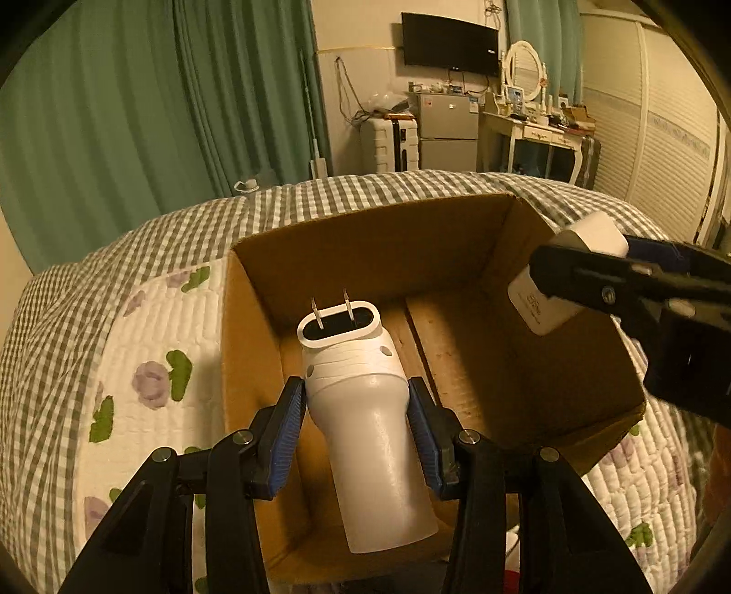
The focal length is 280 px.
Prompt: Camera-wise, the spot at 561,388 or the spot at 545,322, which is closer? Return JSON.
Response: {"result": "spot at 545,322"}

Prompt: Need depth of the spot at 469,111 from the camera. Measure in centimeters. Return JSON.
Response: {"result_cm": 130.3}

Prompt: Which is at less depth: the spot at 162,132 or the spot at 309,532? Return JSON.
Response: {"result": "spot at 309,532"}

